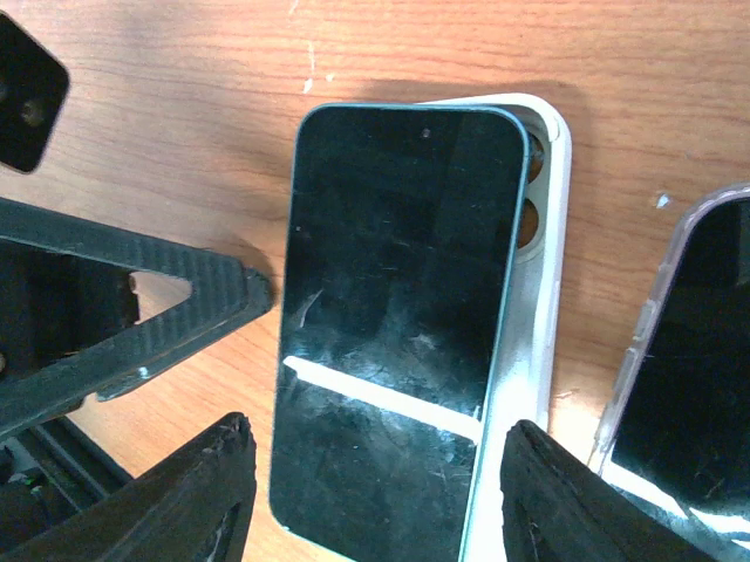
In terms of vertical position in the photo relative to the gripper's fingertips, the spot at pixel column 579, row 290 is further up.
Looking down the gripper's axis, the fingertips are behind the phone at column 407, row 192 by 6 cm.
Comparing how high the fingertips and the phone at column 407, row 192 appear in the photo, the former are lower.
